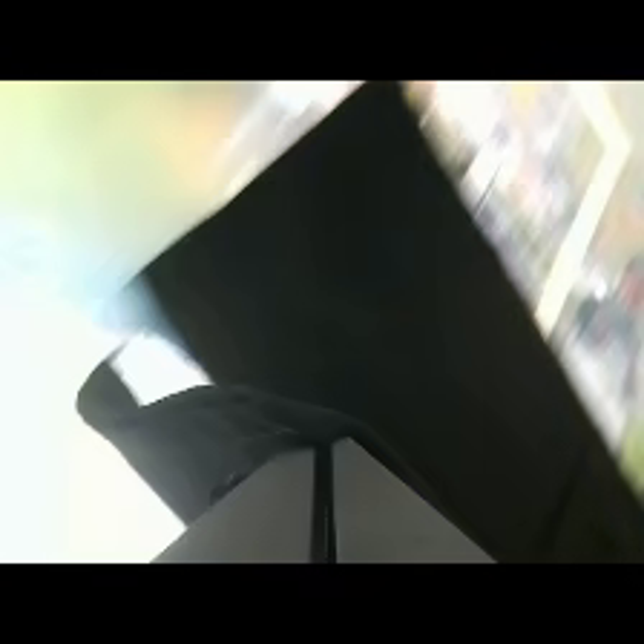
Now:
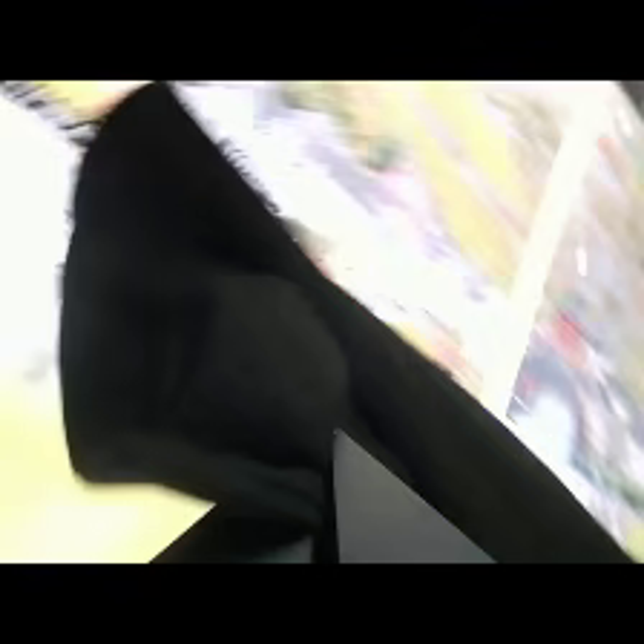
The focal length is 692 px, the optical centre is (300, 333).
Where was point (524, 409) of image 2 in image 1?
[618, 350]
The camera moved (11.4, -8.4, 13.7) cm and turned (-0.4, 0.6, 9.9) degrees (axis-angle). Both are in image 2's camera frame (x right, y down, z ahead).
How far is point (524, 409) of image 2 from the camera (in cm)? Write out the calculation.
Match in image 1: (618, 350)
Lens distortion: small
Corrected for the turn = (618, 350) rotated by (0.4, -0.6, -9.9) degrees = (607, 291)
Disparity in y = 291 − 409 = -118 px
Pixels from centre = 291 − 333 = -42 px
Depth = (focal length × move down − pixels from centre × move ahead) ÷ disparity = (692 × (-8.4) − (-42) × 13.7) ÷ (-118) = (-5812.8 − (-575.4)) ÷ (-118) = -5237.4 ÷ (-118) = 44.4 cm
